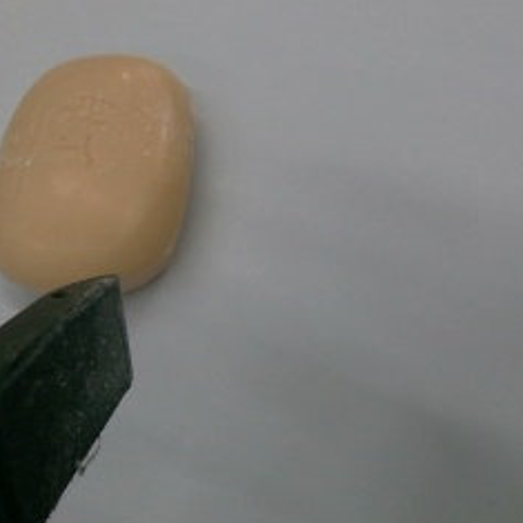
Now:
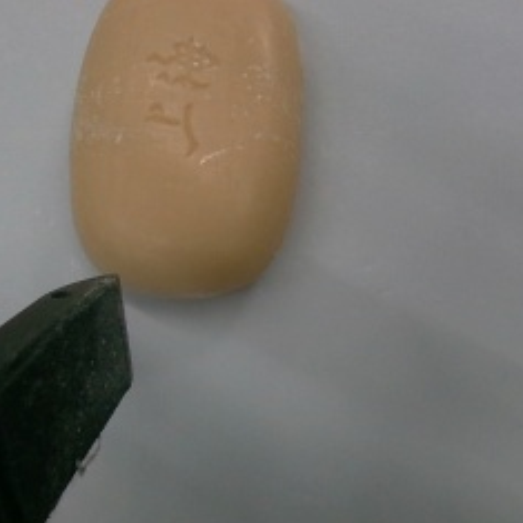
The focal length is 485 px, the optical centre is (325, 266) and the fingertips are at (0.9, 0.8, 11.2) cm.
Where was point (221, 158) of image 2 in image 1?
[113, 171]
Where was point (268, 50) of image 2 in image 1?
[158, 98]
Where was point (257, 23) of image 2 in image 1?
[149, 81]
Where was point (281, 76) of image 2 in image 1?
[169, 115]
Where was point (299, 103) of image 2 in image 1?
[187, 137]
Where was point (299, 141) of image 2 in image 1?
[189, 167]
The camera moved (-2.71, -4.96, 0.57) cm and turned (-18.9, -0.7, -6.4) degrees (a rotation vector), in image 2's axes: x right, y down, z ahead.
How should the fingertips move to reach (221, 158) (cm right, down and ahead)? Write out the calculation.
Match in image 1: (113, 171)
Lens distortion: small
With the camera's turn undone = (113, 171) rotated by (18.9, 0.7, 6.4) degrees = (114, -40)
Shift in y = -40 - 158 = -198 px
Pixels from centre = -40 - 266 = -306 px
Depth = (focal length * move down - pixels from centre * move ahead) / shift = (485 * (-4.96) - (-306) * 0.57) / (-198) = (-2405.6 - (-174.42)) / (-198) = -2231.18 / (-198) = 11.3 cm
Right of the camera = (x - centre x) * depth / focal length = (221 - 325) * 11.3 / 485 = -2.4 cm
Down from the camera = (y - centre y) * depth / focal length = (158 - 266) * 11.3 / 485 = -2.5 cm
From the fingertips = (right, down, depth) - fingertips = (-2.4, -2.5, 11.3) - (0.9, 0.8, 11.2) = (-3.3, -3.3, 0.1) cm
Would closing now pinch that exact spot? no
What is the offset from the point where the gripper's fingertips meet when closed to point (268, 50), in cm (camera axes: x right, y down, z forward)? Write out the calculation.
Match in image 1: (158, 98)
Lens distortion: small
With the camera's turn undone = (158, 98) rotated by (18.9, 0.7, 6.4) degrees = (165, -134)
Shift in y = -134 - 50 = -184 px
Pixels from centre = -134 - 266 = -400 px
Depth = (focal length * move down - pixels from centre * move ahead) / shift = (485 * (-4.96) - (-400) * 0.57) / (-184) = (-2405.6 - (-228)) / (-184) = -2177.6 / (-184) = 11.8 cm
Right of the camera = (x - centre x) * depth / focal length = (268 - 325) * 11.8 / 485 = -1.4 cm
Down from the camera = (y - centre y) * depth / focal length = (50 - 266) * 11.8 / 485 = -5.3 cm
From the fingertips = (right, down, depth) - fingertips = (-1.4, -5.3, 11.8) - (0.9, 0.8, 11.2) = (-2.3, -6.1, 0.6) cm
Would closing now pinch that exact spot? no
